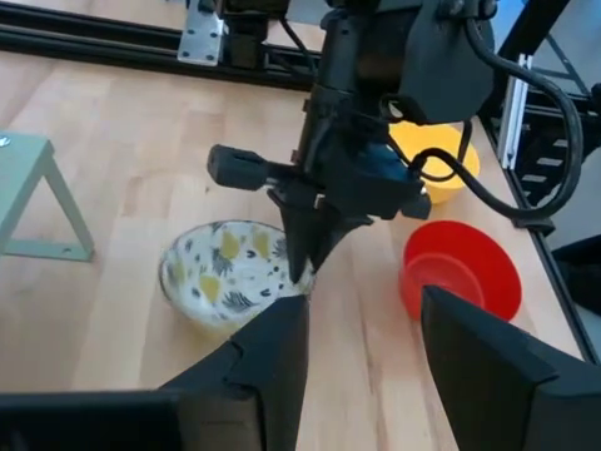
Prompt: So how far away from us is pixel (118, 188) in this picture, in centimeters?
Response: Approx. 41.6 centimeters

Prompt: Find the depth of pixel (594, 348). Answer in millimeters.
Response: Approx. 398 millimeters

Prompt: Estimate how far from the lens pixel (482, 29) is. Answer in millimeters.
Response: Approx. 220 millimeters

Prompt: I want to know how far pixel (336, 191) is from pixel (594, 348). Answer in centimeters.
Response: Approx. 34.3 centimeters

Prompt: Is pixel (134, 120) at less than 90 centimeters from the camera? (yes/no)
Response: Yes

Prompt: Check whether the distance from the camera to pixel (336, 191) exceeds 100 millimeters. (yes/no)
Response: Yes

